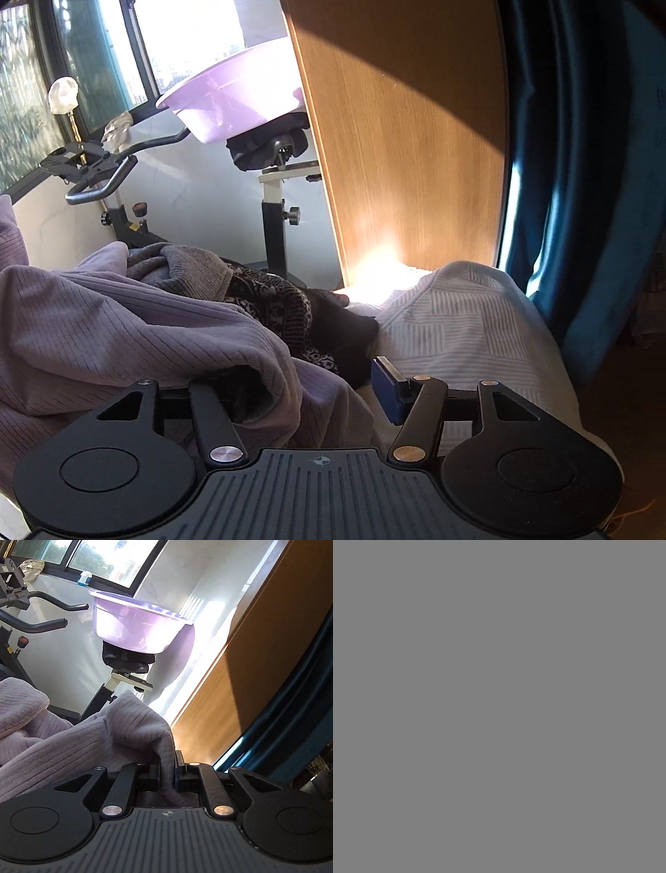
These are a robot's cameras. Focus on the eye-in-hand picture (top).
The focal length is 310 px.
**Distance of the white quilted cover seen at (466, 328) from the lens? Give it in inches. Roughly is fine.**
About 13 in.

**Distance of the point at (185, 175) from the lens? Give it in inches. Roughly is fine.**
About 43 in.

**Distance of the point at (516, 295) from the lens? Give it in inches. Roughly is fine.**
About 17 in.

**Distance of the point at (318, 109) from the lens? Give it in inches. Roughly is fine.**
About 16 in.

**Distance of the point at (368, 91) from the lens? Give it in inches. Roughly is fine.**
About 15 in.

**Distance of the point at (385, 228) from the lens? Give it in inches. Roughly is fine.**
About 21 in.

